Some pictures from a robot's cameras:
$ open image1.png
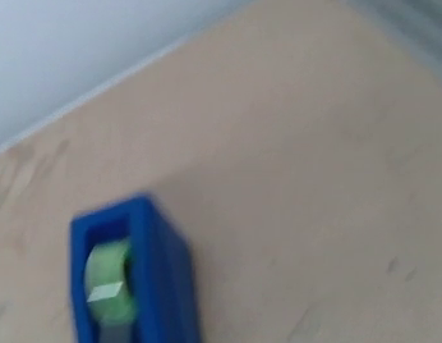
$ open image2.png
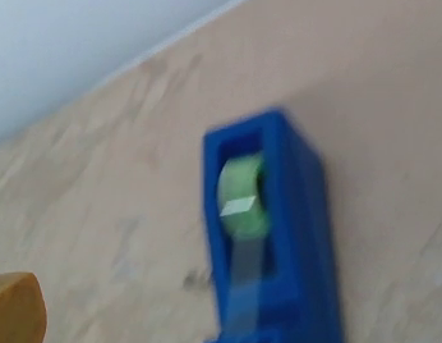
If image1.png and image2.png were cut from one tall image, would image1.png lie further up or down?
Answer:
up
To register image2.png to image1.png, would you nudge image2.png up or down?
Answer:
down
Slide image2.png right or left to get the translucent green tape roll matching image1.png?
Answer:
left
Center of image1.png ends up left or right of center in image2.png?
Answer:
right
